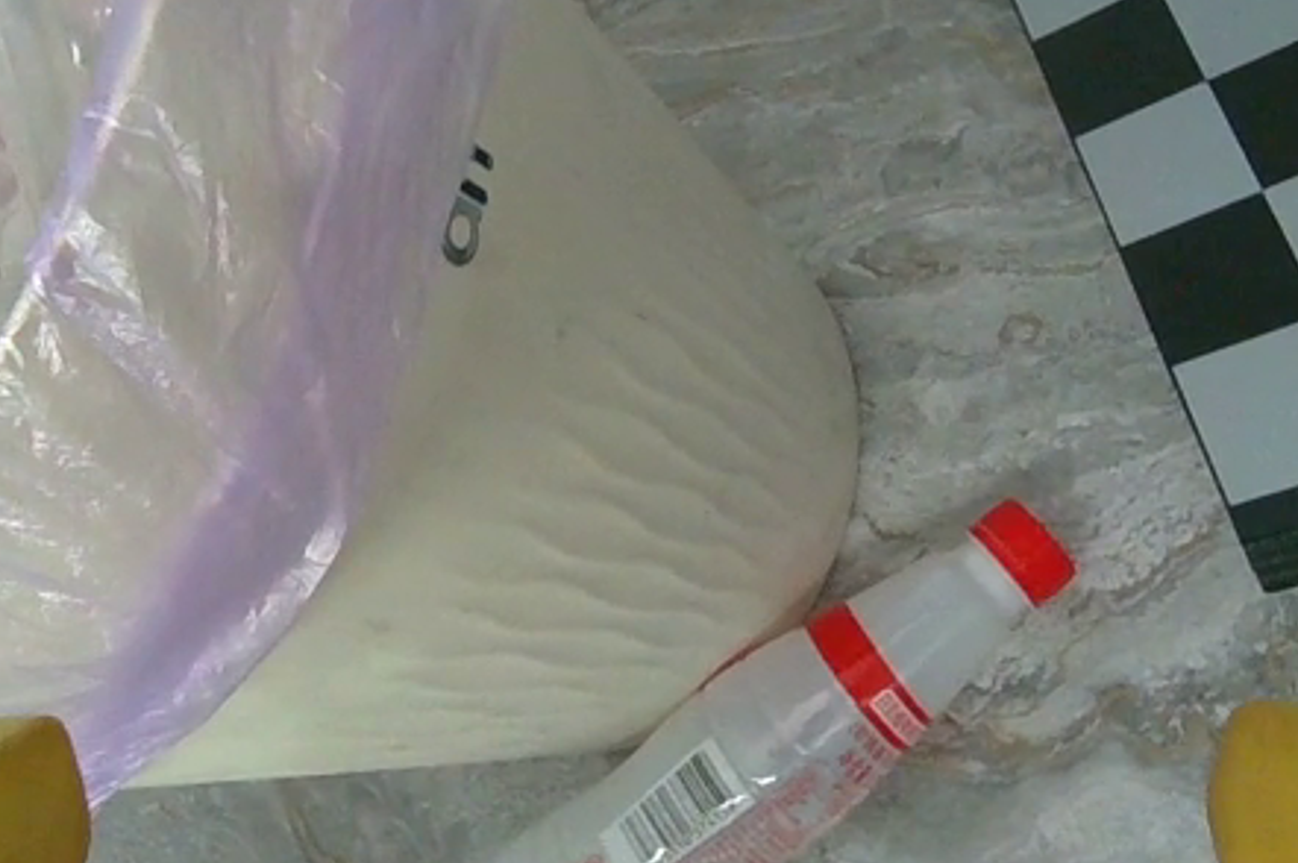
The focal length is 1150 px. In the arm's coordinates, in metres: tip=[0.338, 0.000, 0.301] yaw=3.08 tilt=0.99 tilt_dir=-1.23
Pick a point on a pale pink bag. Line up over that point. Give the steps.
Pale pink bag: at (283, 183)
Spot straight below the gripper: (1179, 831)
Offset right in the picture ≈ -0.058 m
Offset up in the picture ≈ 0.078 m
Picture right, in the arm's axes = (cos(yaw), sin(yaw)) = (cos(3.08), sin(3.08)) = (-0.998, 0.062)
Picture up, in the arm's axes = (-sin(yaw), cos(yaw)) = (-0.062, -0.998)
Move = offset right × picture right + offset up × picture up = -0.058 × (-0.998, 0.062) + 0.078 × (-0.062, -0.998) = (0.053, -0.081) m
Target = tip + move = (0.338, 0.000) + (0.053, -0.081) = (0.391, -0.081) m
Distance to move = √(0.053² + (-0.081)²) = 0.097 m
Lined up already (within 0.02 m)? 0.097 ≥ 0.02, so no
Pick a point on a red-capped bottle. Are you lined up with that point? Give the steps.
Red-capped bottle: at (764, 776)
Spot straight below the gripper: (1179, 831)
Offset right in the picture ≈ -0.099 m
Offset up in the picture ≈ 0.016 m
Picture right, in the arm's axes = (cos(yaw), sin(yaw)) = (cos(3.08), sin(3.08)) = (-0.998, 0.062)
Picture up, in the arm's axes = (-sin(yaw), cos(yaw)) = (-0.062, -0.998)
Move = offset right × picture right + offset up × picture up = -0.099 × (-0.998, 0.062) + 0.016 × (-0.062, -0.998) = (0.098, -0.022) m
Target = tip + move = (0.338, 0.000) + (0.098, -0.022) = (0.436, -0.022) m
Distance to move = √(0.098² + (-0.022)²) = 0.100 m
Lined up (within 0.02 m)? 0.100 ≥ 0.02, so no
